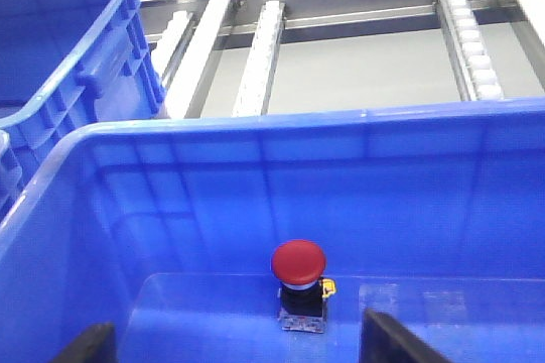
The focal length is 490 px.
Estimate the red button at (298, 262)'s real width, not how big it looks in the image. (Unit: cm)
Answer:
3.7 cm
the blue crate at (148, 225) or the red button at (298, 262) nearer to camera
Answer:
the red button
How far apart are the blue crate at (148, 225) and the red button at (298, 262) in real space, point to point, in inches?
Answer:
5.3 in
